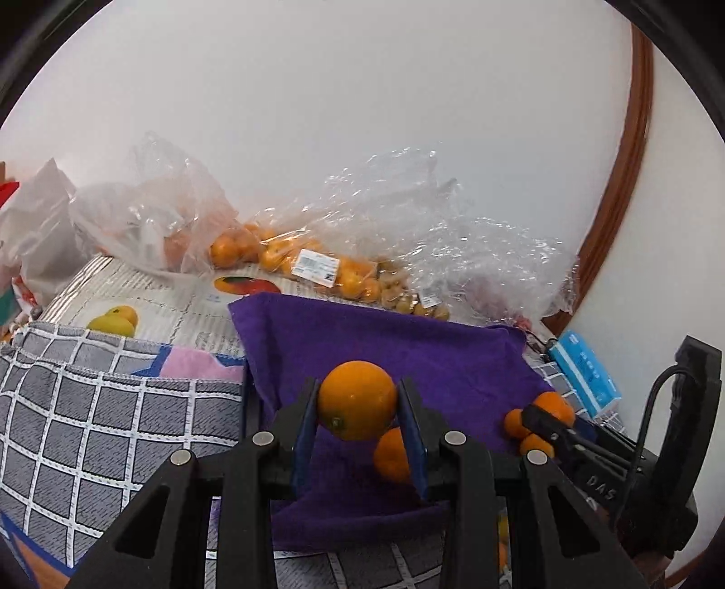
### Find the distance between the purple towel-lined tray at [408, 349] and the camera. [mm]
About 307mm

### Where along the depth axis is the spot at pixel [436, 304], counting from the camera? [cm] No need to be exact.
About 38cm

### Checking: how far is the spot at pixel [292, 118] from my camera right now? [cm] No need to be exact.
About 31cm

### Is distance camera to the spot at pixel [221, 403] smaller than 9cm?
No

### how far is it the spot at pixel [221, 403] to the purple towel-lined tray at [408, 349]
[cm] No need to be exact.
About 20cm

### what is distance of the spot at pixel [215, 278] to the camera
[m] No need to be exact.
About 0.30m

